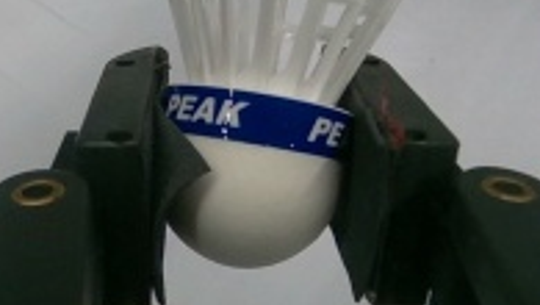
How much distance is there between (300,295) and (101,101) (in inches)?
4.67

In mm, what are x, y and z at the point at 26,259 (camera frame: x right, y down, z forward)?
(-26, 11, 62)

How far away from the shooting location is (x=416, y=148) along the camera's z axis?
8.2 centimetres

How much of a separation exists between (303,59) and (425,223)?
0.029 m

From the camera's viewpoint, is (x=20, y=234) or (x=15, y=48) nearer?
(x=20, y=234)

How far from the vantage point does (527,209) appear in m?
0.075

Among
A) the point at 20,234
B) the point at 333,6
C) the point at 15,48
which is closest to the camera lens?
the point at 20,234

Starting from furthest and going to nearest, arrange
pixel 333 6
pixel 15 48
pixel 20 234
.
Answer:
pixel 15 48, pixel 333 6, pixel 20 234

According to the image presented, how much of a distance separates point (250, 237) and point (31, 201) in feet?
0.113

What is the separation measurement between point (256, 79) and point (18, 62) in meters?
0.147

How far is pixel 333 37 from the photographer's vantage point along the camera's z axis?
0.290 ft

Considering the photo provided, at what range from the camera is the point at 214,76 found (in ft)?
0.302

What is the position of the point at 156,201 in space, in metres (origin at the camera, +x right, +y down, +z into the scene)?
(-0.017, 0.007, 0.086)

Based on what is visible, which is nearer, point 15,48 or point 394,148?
point 394,148

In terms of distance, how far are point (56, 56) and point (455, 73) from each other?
14.4 cm

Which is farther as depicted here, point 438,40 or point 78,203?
point 438,40

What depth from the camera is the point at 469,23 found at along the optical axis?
0.231 meters

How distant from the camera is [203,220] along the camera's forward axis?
0.092 meters

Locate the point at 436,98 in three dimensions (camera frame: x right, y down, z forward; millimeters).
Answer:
(58, -19, 219)

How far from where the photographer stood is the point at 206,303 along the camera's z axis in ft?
0.615

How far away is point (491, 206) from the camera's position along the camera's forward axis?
0.248ft

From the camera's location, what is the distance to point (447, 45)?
0.744ft
